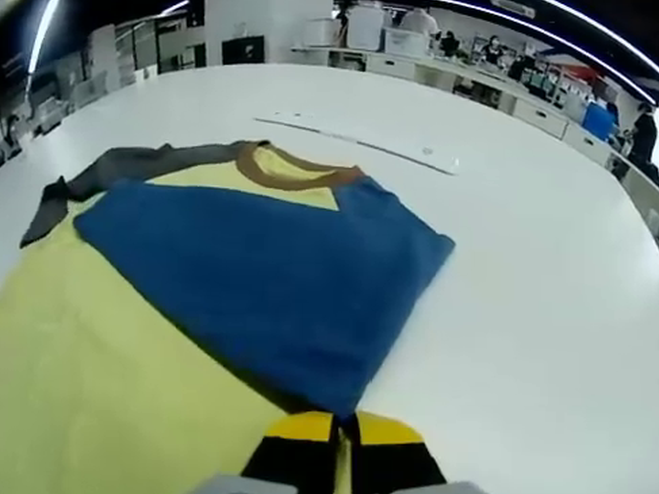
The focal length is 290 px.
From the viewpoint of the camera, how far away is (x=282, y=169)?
0.854ft

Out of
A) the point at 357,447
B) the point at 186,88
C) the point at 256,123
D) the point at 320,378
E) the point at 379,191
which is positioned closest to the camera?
the point at 357,447

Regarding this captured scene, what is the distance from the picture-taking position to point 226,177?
0.821 ft

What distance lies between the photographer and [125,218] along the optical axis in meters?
0.203

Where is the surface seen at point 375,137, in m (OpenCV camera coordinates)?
(0.058, -0.144, 0.350)

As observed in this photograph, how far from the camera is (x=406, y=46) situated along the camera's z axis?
1694mm

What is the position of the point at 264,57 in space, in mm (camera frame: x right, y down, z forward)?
(-594, -1737, 2129)

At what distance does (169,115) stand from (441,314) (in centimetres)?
57.3

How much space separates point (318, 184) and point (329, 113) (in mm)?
245

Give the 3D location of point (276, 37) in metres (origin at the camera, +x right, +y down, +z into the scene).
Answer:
(-0.489, -1.924, 2.047)

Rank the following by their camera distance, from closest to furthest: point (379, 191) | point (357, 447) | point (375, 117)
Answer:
point (357, 447), point (379, 191), point (375, 117)

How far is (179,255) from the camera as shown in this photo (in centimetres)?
17.4

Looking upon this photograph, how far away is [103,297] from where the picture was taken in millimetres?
148

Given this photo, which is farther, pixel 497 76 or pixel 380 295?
pixel 497 76

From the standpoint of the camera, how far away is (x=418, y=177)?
0.275m

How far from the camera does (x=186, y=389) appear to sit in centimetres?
11.3

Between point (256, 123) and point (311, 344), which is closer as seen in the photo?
point (311, 344)

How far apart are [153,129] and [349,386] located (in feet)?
1.672

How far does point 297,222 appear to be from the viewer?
0.195 m

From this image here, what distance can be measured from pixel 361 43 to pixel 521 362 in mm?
2402

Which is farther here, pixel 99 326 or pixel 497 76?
pixel 497 76

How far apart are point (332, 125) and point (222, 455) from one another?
1.273 feet

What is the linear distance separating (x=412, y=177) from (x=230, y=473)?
10.93 inches
